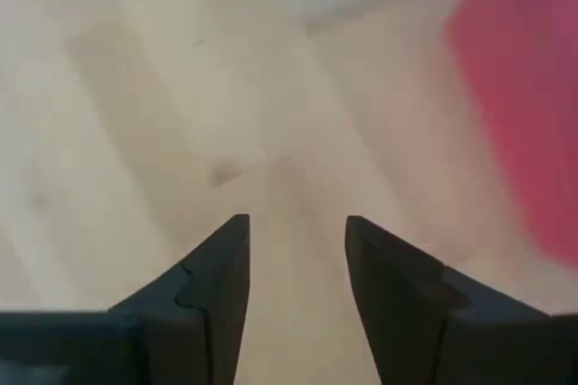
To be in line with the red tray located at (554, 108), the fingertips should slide 16.0cm right.
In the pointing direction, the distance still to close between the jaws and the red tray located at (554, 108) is 12.7cm.
